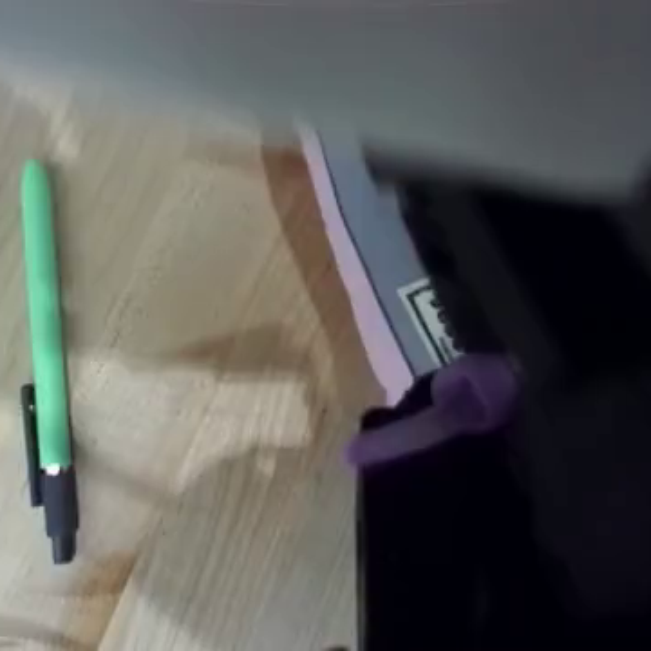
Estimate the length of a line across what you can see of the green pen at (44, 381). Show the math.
True size ~ 14.6 cm
Edges: (28, 160), (58, 563)
Size in the image = sqrt((58 - 28)**2 + (563 - 160)**2) = 404 px
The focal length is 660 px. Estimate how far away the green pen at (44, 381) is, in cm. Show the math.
Distance from the camera = focal length * true size / size in the image = 660 * 14.6 / 404 = 23.9 cm
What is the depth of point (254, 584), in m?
0.245
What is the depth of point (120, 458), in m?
0.243
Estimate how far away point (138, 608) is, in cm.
23.9
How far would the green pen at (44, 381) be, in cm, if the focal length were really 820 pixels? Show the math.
Distance from the camera = focal length * true size / size in the image = 820 * 14.6 / 404 = 29.6 cm
